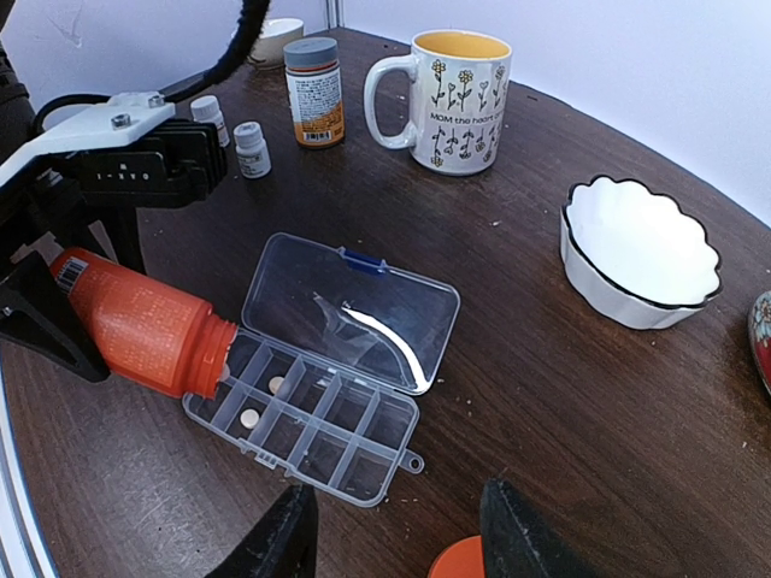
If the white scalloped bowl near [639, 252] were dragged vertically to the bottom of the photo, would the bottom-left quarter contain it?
No.

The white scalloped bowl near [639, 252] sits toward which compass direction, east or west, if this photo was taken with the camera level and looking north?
East.

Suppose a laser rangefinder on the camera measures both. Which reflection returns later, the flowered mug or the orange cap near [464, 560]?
The flowered mug.

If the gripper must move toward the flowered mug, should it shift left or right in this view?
Right.

